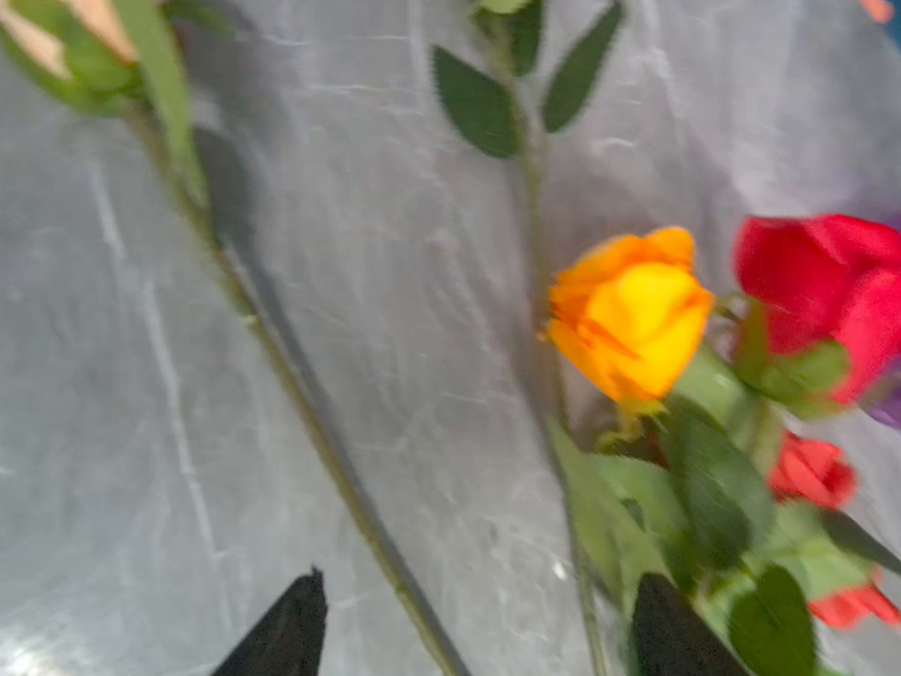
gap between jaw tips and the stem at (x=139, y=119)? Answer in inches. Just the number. 6.6
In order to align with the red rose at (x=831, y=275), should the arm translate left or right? right
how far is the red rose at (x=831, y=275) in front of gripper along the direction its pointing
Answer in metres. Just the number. 0.067
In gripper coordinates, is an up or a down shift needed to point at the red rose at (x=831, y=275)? up
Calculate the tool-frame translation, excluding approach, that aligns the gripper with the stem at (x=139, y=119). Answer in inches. 4.2 left, then 2.9 up
